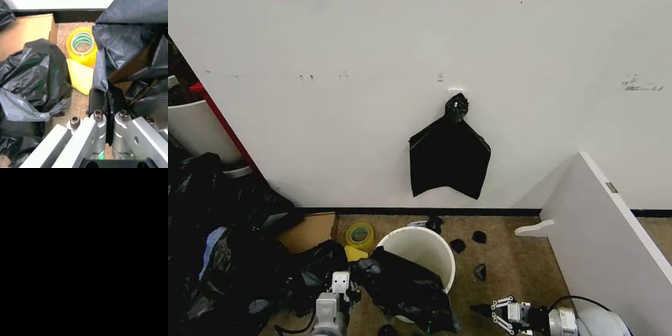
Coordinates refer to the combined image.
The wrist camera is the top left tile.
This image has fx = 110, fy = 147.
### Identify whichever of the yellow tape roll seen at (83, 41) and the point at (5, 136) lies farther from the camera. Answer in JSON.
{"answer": "yellow tape roll seen at (83, 41)"}

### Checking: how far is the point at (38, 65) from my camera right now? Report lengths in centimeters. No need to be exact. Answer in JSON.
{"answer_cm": 28}

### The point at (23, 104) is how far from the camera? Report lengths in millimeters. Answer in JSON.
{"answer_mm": 250}

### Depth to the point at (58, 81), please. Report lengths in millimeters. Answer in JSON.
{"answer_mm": 310}

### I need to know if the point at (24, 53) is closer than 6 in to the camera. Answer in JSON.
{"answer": false}

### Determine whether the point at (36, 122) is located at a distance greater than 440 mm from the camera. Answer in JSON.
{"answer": false}

